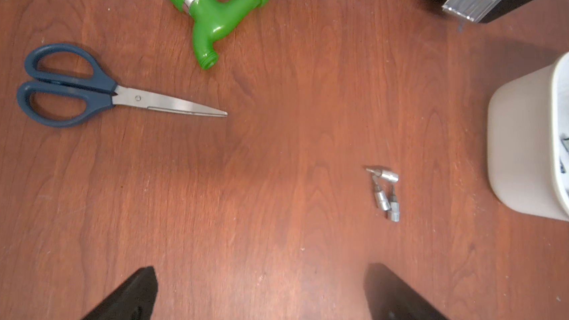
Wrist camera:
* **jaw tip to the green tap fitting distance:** 19.6 cm.
